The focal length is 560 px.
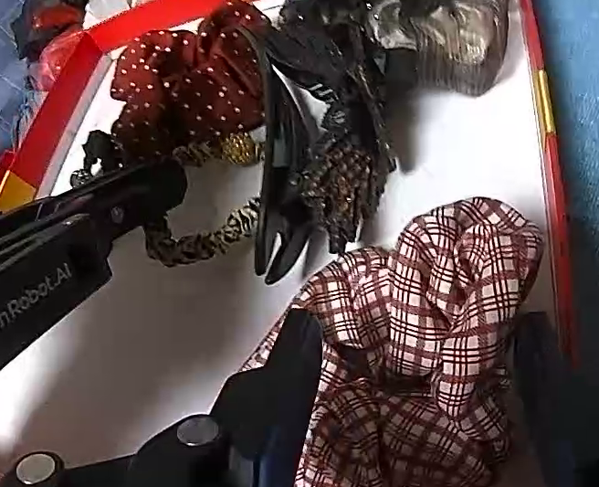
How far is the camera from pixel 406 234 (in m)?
0.13

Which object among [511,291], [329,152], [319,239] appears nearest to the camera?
[511,291]

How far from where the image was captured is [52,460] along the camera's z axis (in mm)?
79

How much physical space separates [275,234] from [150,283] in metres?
0.08

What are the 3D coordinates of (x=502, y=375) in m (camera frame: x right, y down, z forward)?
(0.043, 0.030, 0.115)

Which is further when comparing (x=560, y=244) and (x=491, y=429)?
(x=560, y=244)

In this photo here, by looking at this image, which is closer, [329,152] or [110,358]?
[329,152]

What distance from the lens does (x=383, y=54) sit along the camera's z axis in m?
0.18

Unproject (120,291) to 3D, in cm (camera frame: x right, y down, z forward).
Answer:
(-7.7, 2.2, 23.1)

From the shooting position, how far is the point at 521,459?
13.5 centimetres

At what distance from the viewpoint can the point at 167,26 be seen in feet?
1.02

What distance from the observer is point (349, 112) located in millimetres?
176

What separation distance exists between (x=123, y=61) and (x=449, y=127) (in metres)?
0.17

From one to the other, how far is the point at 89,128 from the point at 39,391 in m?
0.16

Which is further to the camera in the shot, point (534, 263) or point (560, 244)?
point (560, 244)

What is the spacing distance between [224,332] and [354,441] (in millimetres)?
85

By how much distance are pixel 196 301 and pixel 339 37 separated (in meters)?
0.11

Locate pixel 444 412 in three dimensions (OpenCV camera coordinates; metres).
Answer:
(0.030, 0.038, 0.116)

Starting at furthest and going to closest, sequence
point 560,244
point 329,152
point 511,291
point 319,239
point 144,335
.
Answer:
point 144,335
point 319,239
point 329,152
point 560,244
point 511,291

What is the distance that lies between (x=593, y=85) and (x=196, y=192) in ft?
0.55

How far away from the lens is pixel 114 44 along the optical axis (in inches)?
13.00

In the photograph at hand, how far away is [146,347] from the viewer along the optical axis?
0.690 feet

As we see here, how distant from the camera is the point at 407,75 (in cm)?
18.8
